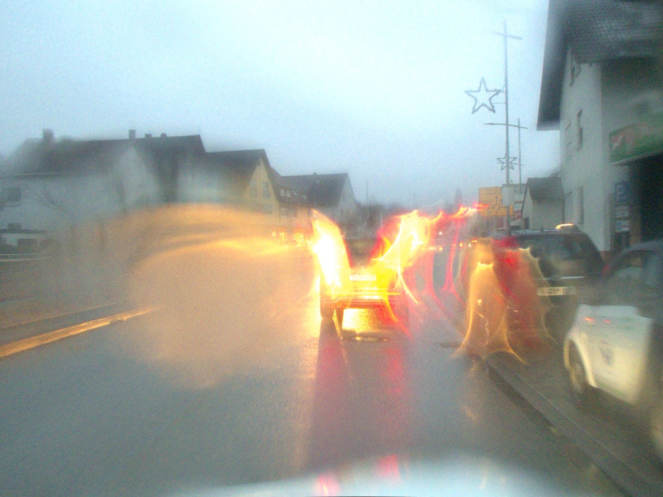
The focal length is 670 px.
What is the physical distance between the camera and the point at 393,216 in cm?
1265

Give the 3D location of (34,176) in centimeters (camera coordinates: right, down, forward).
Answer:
(-2385, -551, 5480)

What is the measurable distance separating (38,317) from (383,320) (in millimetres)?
6059

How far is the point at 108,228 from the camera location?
177 ft

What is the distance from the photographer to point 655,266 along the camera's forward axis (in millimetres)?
4829

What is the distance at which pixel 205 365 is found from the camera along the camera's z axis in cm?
844

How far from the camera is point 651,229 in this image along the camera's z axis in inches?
508

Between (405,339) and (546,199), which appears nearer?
(405,339)

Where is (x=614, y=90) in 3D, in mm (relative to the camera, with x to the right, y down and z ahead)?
(9203, -4883, 21359)

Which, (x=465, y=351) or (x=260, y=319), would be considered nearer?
(x=465, y=351)

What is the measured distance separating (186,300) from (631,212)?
10943 mm

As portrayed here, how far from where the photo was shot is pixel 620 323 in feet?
16.9

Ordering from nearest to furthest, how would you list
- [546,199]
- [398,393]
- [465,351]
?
[398,393] → [465,351] → [546,199]

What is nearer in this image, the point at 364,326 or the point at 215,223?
the point at 364,326

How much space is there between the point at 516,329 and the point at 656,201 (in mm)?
5740

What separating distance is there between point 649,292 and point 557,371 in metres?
3.85

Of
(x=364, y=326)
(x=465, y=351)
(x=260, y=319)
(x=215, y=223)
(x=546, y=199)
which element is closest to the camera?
(x=465, y=351)

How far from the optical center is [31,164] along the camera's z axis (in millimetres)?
56299

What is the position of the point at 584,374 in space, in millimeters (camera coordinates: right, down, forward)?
(2382, 1129, 6218)

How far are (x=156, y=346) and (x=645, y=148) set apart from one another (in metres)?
9.12

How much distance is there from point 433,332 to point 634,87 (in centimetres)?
1410

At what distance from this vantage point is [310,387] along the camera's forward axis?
288 inches

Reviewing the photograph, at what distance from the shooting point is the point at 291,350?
31.4ft
